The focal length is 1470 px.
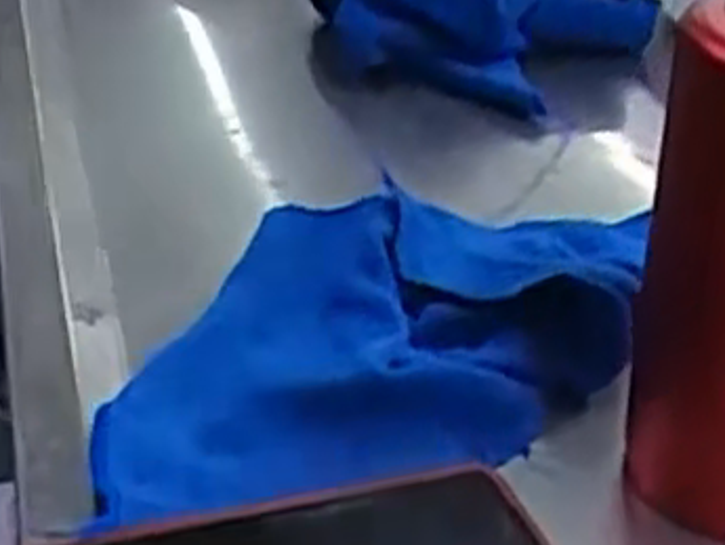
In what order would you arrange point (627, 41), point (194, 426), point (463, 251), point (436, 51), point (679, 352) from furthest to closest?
point (627, 41), point (436, 51), point (463, 251), point (194, 426), point (679, 352)

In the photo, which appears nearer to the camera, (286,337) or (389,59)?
(286,337)

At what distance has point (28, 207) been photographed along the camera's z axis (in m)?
1.047

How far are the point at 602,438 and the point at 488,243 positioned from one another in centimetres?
11.7

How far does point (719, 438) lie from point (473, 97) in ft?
1.119

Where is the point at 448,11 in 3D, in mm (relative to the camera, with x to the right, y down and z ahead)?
(47, -143, 802)

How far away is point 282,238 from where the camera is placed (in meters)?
0.611

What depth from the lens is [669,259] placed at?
463mm

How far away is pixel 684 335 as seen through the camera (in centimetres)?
47.0

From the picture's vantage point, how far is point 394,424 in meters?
0.509

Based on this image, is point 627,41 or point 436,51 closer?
point 436,51

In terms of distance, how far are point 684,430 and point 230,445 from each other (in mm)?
156

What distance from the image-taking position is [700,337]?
0.463 m

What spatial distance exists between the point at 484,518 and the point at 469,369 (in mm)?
66

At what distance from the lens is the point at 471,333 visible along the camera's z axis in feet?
1.798

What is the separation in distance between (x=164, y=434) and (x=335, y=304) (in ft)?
0.311

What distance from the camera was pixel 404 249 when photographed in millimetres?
582

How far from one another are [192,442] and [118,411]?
0.031 m

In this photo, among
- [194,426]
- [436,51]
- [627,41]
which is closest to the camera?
[194,426]

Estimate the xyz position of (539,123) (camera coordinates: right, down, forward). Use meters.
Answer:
(0.094, -0.080, 0.780)

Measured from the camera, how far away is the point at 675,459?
0.492m

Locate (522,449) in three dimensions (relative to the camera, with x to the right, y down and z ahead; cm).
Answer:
(5.8, 6.4, 53.5)

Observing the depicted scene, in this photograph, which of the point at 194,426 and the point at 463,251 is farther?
the point at 463,251
